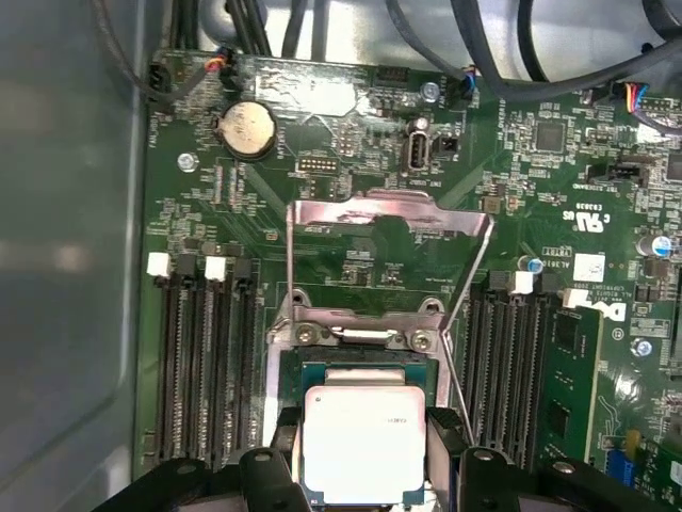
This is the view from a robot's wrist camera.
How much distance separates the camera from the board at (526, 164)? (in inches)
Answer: 6.9 in
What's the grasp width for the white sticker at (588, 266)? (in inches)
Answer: 0.5 in
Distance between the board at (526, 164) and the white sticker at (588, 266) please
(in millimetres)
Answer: 51 mm
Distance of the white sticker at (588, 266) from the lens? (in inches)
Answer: 7.1 in
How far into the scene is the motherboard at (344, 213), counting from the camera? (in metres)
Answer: 0.125 m
